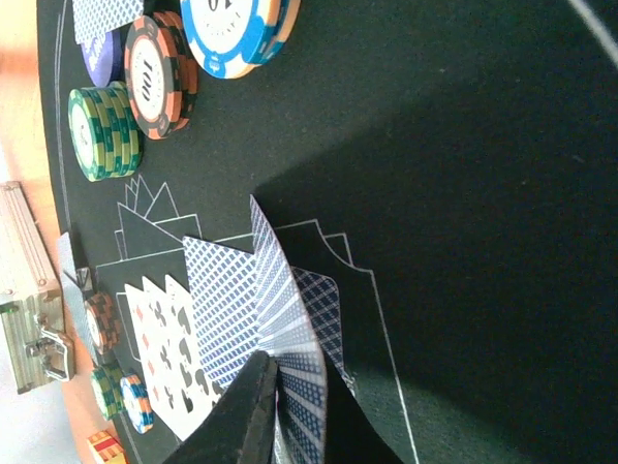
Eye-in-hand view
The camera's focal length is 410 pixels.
Operator: How would the gripper need to translate, in its own coordinates, for its tips to touch the brown chip located at [158, 76]? Tell me briefly.
Robot: It needs 1.7 inches left, 2.4 inches up and 2.6 inches forward.
Operator: How far forward must the end effector still travel before its fingertips draw even with the blue-white chip located at [236, 20]? Tell me briefly.
Robot: 1.3 inches ahead.
Operator: What's the planar correction from the current tool axis to the blue-white chip located at [236, 20]? Tell me briefly.
Robot: Slide 0.5 inches left and 3.0 inches up.
